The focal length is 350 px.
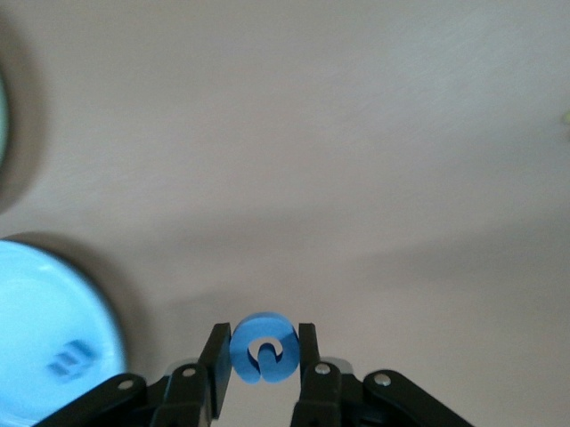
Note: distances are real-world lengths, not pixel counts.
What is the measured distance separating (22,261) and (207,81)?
20.8 cm

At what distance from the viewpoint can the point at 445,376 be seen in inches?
10.92

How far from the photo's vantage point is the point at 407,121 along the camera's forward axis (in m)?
0.249

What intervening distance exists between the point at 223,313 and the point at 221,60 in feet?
0.645

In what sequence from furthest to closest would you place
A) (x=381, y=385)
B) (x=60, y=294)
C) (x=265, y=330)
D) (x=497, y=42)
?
(x=60, y=294), (x=497, y=42), (x=265, y=330), (x=381, y=385)

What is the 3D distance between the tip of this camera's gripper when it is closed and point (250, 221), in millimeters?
120

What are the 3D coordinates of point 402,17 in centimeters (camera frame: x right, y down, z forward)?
(8.0, -13.8, 23.8)

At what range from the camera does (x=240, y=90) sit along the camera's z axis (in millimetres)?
254

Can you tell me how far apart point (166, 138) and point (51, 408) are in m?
0.254

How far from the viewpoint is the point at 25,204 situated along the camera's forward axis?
0.280 metres

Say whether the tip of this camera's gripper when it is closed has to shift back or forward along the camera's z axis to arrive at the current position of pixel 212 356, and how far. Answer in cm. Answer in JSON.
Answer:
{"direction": "back", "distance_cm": 3.6}

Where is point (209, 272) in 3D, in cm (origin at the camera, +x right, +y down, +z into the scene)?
(-6.2, 4.7, 27.8)

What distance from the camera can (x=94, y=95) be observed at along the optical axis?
262 mm

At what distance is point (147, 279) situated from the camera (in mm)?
283

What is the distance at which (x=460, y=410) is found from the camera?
11.07 inches

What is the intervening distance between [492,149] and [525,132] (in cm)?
2.5

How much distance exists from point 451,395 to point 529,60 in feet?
0.855

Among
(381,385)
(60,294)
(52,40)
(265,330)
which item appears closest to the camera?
(381,385)

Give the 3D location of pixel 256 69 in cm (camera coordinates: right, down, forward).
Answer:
(-2.3, -10.6, 25.1)

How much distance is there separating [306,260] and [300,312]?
44mm

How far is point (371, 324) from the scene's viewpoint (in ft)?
0.902

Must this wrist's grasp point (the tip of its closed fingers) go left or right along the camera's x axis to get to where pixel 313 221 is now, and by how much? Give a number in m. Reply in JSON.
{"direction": "right", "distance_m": 0.031}

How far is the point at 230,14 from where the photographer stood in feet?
0.807

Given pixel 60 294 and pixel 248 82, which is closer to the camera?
pixel 248 82

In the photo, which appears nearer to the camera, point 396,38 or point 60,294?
point 396,38

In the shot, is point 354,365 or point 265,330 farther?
point 354,365

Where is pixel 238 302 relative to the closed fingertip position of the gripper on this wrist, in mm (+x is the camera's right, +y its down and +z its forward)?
(-29, 12, 117)
